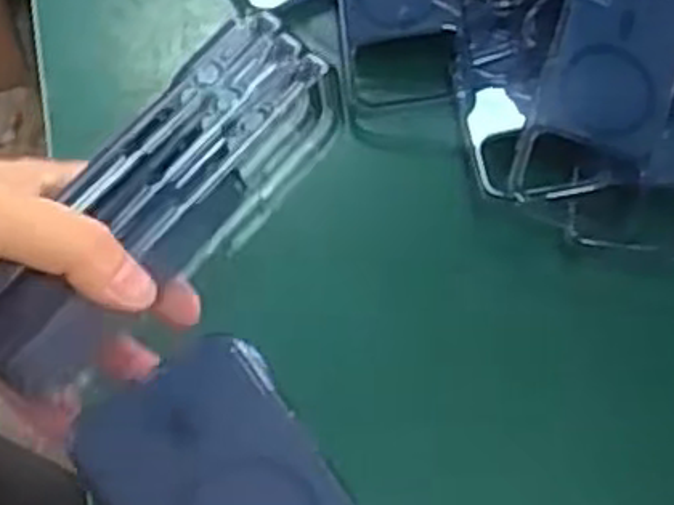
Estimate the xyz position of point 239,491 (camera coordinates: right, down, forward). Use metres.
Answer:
(-0.034, 0.084, 0.384)

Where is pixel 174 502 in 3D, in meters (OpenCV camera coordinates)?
(-0.057, 0.088, 0.383)

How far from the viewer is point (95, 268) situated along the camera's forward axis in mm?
338

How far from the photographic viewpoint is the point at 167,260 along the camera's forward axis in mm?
417

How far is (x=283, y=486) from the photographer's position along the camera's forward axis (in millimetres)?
385

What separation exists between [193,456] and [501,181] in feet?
0.89

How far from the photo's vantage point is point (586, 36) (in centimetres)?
61.3

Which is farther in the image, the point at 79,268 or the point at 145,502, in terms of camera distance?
the point at 145,502

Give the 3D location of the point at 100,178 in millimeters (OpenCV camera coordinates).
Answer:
(-77, -24, 356)

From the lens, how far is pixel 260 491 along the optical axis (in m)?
0.38

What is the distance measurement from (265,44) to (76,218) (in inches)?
3.50

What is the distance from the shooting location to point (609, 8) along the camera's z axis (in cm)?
60.7

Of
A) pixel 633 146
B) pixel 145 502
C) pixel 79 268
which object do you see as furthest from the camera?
pixel 633 146

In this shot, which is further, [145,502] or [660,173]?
[660,173]

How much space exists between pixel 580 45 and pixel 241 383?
0.32m

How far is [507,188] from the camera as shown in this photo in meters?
0.59

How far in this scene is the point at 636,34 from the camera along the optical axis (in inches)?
23.78

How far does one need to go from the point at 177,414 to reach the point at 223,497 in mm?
35

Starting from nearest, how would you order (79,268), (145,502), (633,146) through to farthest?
1. (79,268)
2. (145,502)
3. (633,146)

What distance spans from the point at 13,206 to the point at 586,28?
15.30 inches

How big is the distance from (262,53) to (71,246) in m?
0.09

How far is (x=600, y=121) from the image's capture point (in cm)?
61.2
